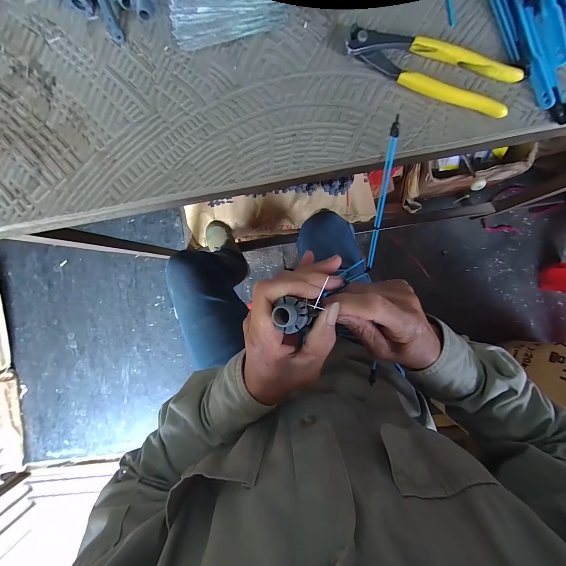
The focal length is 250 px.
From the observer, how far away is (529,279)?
0.917 m

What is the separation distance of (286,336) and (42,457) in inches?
60.82

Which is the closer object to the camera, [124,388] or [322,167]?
[322,167]

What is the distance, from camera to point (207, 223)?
865 mm

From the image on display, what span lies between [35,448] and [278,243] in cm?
135.7

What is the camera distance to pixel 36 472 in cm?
107.3

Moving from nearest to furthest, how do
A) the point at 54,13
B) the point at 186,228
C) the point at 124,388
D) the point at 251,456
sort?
1. the point at 251,456
2. the point at 54,13
3. the point at 186,228
4. the point at 124,388

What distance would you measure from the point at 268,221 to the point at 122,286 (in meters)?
0.689

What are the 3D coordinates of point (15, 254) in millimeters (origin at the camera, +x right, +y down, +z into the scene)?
(-1164, -122, 1101)

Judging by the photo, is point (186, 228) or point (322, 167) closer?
point (322, 167)

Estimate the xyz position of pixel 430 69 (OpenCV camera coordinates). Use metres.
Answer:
(0.148, -0.215, 0.255)

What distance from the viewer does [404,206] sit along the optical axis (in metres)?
0.844

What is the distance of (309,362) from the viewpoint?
7.38 inches

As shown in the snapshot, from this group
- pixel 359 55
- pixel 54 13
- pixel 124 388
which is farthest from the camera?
pixel 124 388

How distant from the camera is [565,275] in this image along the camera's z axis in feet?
2.873

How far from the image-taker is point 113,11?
269 mm

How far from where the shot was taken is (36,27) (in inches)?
11.17

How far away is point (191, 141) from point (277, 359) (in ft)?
0.807

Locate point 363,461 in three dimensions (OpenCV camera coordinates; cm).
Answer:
(5.8, 12.8, 18.2)

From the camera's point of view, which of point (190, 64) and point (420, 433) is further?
point (190, 64)

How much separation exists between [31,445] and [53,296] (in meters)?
0.641

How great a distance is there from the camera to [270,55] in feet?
0.872

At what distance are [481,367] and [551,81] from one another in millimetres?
279
